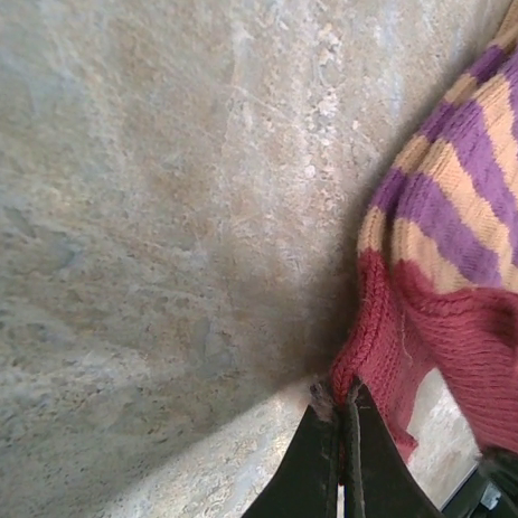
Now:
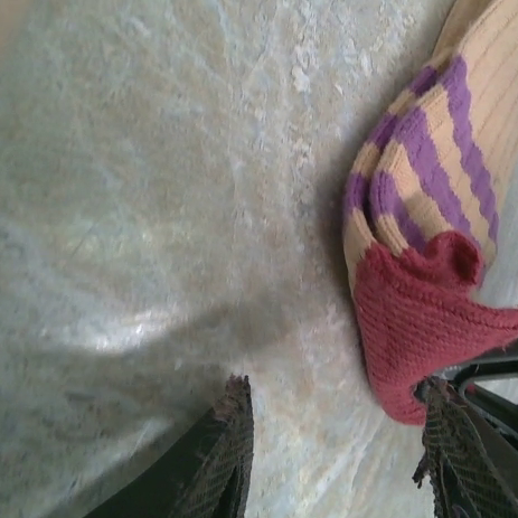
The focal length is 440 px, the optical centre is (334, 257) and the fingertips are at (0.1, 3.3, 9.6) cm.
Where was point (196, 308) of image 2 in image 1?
[164, 219]
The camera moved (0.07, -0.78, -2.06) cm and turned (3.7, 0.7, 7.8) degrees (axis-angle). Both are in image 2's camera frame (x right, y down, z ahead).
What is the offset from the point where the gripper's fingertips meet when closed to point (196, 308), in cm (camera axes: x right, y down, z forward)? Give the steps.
In image 1: (164, 219)
Lens distortion: small
With the camera's turn undone = (164, 219) rotated by (-3.7, -0.7, -7.8) degrees = (156, 271)
Disparity in x = 156 − 196 = -40 px
Pixels from centre = 156 − 334 = -178 px
Depth = (focal length × move right − pixels from centre × move ahead) ÷ disparity = (440 × 0.07 − (-178) × (-2.06)) ÷ (-40) = (30.8 − 366.68) ÷ (-40) = -335.88 ÷ (-40) = 8.4 cm
Right of the camera = (x − centre x) × depth ÷ focal length = (196 − 334) × 8.4 ÷ 440 = -2.6 cm
Down from the camera = (y − centre y) × depth ÷ focal length = (308 − 257) × 8.4 ÷ 440 = 1.0 cm
Offset = (right, down, depth) − fingertips = (-2.6, 1.0, 8.4) − (0.1, 3.3, 9.6) = (-2.7, -2.3, -1.2) cm
Between the fingers? no
